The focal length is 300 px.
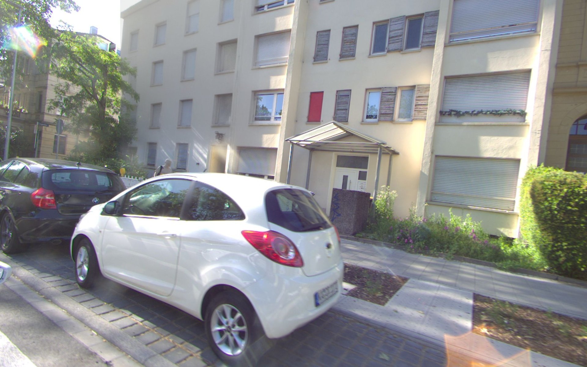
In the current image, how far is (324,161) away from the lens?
14.1m

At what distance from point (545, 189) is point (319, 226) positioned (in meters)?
6.34

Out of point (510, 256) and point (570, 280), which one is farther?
point (510, 256)

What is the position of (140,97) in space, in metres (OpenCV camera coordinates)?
(-11.31, -6.62, 22.05)

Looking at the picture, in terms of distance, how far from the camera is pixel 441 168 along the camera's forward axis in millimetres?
11076

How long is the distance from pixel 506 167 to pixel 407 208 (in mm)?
3547

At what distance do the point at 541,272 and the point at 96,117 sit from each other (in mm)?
24382

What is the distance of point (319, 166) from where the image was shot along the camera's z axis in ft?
46.4

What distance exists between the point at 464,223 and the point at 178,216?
7.96 metres

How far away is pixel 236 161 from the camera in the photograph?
1592cm

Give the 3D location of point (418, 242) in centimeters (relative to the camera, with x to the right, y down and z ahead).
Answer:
(327, 128, 796)

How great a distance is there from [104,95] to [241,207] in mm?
23008

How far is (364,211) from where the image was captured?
964 cm

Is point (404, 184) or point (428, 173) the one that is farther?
point (404, 184)

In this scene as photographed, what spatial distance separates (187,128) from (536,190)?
17.8 meters

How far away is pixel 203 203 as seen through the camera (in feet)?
9.61

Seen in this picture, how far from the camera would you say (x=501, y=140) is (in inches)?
395

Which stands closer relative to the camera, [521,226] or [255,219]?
[255,219]

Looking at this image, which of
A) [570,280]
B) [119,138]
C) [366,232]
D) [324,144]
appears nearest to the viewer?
[570,280]

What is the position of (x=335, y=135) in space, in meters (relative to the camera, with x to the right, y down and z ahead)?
(1.74, -2.31, 13.01)

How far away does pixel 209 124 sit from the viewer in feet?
60.1

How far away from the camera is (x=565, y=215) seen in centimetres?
622

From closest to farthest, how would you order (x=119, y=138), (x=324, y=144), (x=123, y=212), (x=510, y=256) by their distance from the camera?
1. (x=123, y=212)
2. (x=510, y=256)
3. (x=324, y=144)
4. (x=119, y=138)
